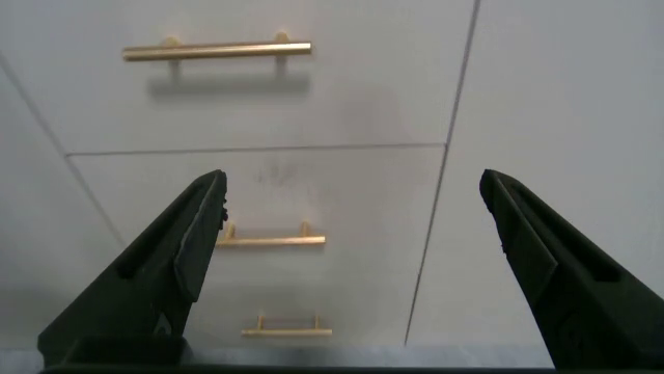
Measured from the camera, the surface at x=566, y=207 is forty-seven centimetres away.
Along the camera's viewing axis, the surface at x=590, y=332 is seven centimetres out.
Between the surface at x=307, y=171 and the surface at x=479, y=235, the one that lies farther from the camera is the surface at x=479, y=235.
